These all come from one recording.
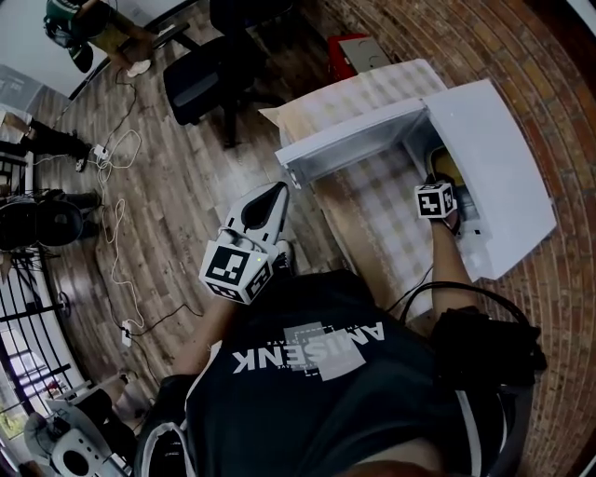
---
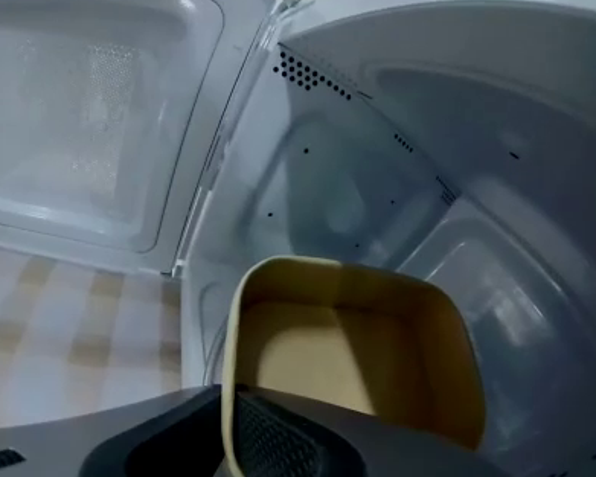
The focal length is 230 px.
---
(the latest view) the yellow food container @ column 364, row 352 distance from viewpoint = 146 millimeters
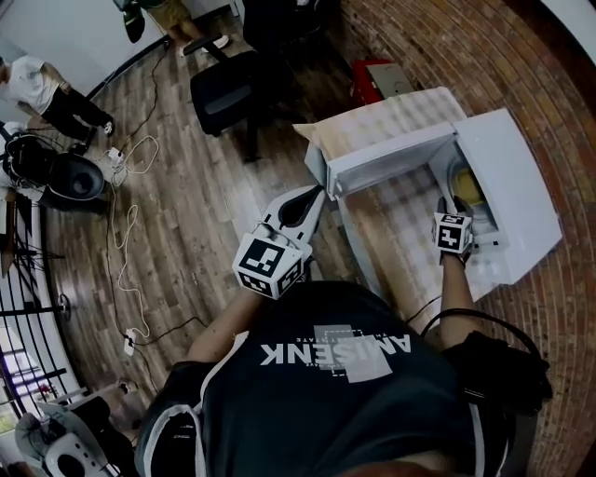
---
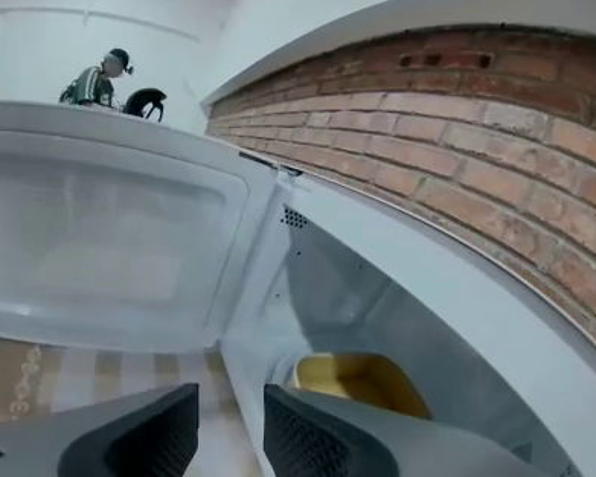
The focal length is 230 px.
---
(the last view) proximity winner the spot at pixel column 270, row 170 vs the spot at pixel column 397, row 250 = the spot at pixel column 397, row 250
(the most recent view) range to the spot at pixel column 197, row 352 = 253 millimeters
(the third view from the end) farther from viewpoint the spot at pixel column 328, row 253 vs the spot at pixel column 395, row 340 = the spot at pixel column 328, row 253
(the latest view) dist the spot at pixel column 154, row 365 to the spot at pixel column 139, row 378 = 26 millimeters
